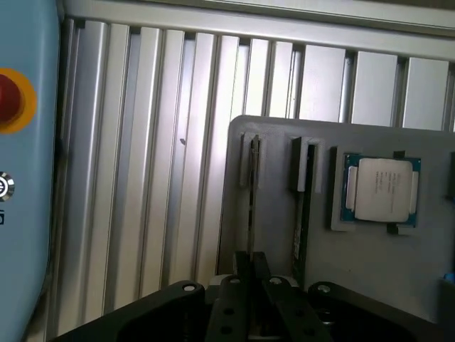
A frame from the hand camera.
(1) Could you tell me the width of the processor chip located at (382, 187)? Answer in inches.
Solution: That'd be about 2.1 in.
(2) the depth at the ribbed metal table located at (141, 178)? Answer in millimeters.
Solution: 211 mm, roughly.
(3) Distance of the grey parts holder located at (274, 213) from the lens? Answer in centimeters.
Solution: Estimated at 20.6 cm.
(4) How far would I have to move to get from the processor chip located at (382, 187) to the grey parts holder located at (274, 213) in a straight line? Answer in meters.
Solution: Approximately 0.078 m.
